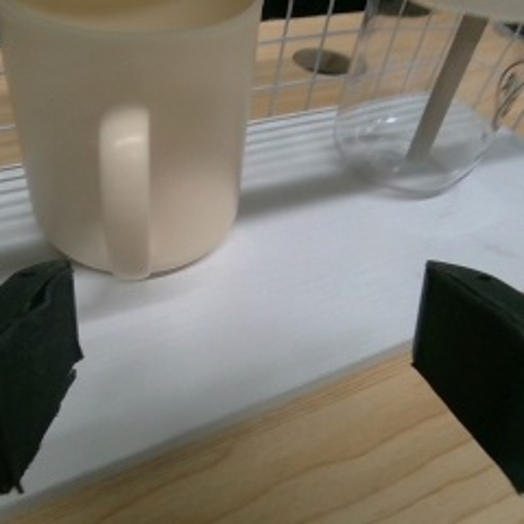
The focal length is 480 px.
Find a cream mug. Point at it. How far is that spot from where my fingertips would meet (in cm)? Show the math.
Where the fingertips would meet: at (239, 293), depth ≈ 11.4 cm
Cream mug: at (125, 121), depth ≈ 11.6 cm
Ahead = object depth − fingertip depth = 11.6 − 11.4 = 0.2 cm
Right of the fingertips ≈ -2.7 cm
Down from the fingertips ≈ -4.2 cm
Distance = √(ahead² + right² + down²) = √(0.2² + (-2.7)² + (-4.2)²) = 5.0 cm
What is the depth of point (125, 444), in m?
0.14
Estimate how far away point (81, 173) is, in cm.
14.8
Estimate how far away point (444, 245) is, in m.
0.21
